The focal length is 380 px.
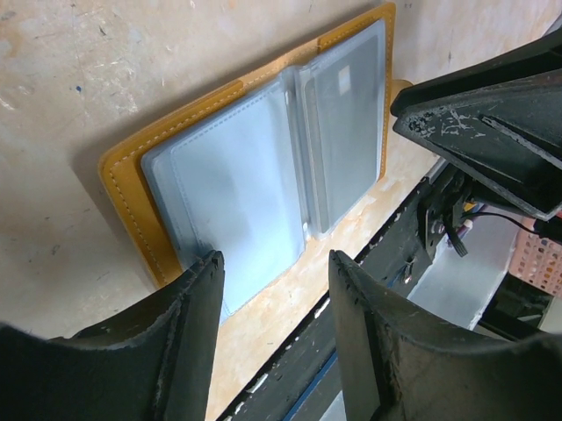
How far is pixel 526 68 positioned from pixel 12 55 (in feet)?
0.62

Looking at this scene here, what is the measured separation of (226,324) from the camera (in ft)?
0.62

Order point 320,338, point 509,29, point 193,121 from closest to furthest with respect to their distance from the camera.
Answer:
point 193,121 → point 320,338 → point 509,29

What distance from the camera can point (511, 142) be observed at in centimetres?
16.8

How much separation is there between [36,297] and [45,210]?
0.03m

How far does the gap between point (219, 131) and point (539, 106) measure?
0.425 ft

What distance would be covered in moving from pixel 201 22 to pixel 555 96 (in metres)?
0.14

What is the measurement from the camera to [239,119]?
5.35 inches

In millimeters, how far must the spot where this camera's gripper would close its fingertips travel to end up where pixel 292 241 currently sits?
41

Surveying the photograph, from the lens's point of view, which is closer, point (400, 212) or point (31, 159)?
point (31, 159)

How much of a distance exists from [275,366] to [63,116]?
0.633 ft

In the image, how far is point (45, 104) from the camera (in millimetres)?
98

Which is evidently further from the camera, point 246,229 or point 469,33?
point 469,33

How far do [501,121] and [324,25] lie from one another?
0.283ft

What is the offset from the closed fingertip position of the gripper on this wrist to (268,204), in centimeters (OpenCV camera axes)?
(-0.3, -2.2, 1.5)

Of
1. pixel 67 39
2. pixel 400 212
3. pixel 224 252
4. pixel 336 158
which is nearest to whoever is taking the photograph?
pixel 67 39

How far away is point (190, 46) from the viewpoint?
12.2 cm

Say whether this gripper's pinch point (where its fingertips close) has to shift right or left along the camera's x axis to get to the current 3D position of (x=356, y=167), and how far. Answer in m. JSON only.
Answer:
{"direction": "right", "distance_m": 0.043}

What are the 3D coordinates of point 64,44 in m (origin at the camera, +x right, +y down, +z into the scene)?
(-0.056, -0.043, 0.096)

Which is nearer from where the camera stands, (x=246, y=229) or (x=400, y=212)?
(x=246, y=229)

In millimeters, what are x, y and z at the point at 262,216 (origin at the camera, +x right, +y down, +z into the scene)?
(-8, 3, 165)

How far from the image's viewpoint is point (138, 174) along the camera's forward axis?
118 mm

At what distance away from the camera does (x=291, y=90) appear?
0.15 m

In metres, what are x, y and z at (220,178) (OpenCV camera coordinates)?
(-0.022, -0.012, 0.140)

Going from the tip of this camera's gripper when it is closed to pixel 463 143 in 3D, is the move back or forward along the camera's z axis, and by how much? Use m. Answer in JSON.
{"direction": "forward", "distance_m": 0.024}

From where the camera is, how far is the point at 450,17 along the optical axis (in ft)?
0.81

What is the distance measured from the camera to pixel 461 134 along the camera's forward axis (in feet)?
0.56
